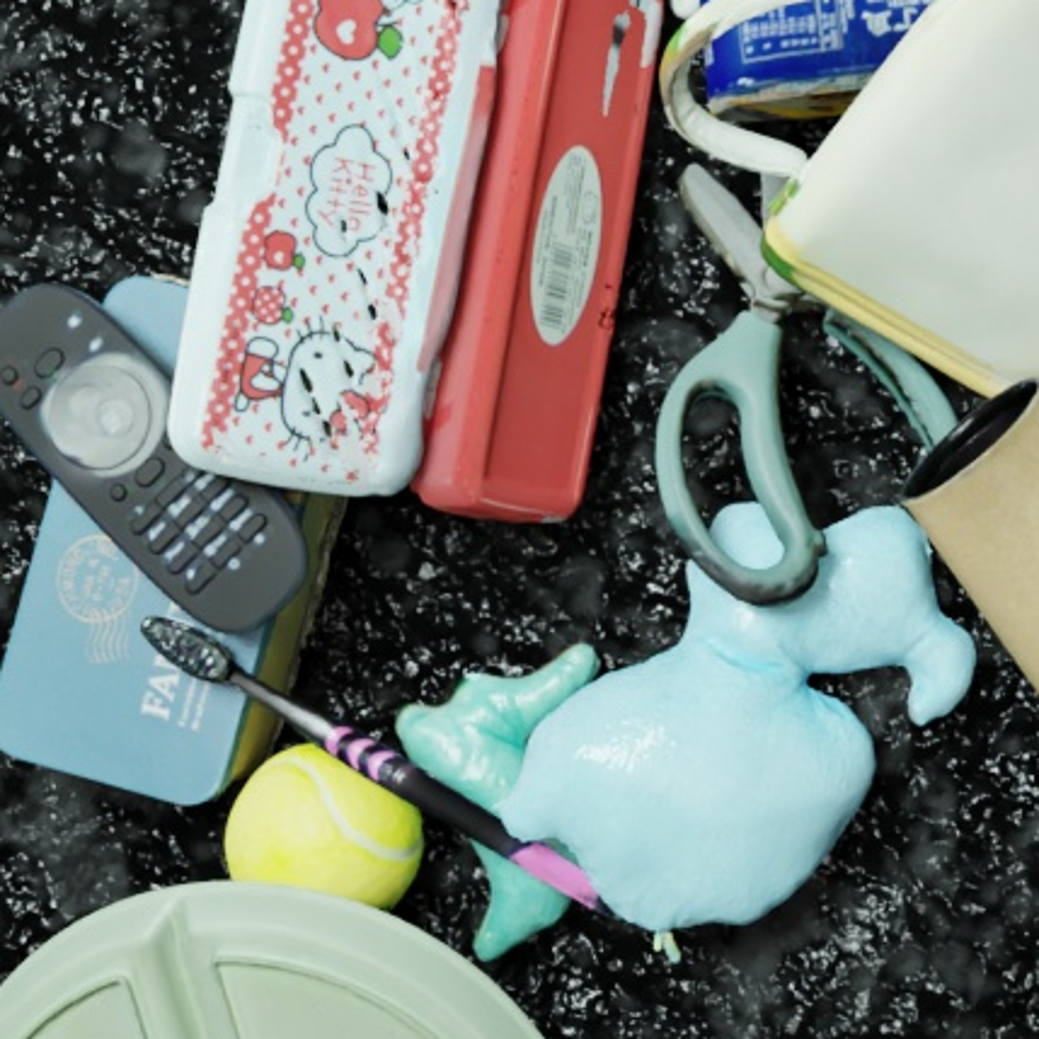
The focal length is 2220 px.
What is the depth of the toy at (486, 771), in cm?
77.1
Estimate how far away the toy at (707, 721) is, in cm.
75.5
